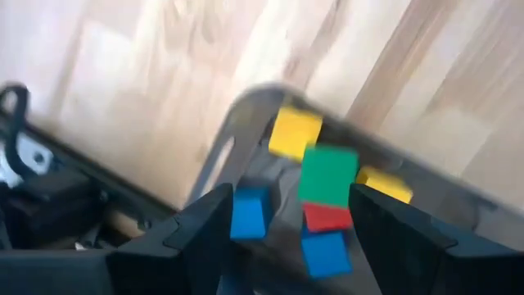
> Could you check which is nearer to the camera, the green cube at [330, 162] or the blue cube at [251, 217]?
green cube
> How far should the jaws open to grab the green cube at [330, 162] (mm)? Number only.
30
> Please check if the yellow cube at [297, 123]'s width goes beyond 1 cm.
yes
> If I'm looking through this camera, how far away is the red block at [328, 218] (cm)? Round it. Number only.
18
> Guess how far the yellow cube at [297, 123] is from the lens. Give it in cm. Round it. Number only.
18
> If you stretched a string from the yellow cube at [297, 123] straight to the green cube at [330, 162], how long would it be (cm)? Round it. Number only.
4
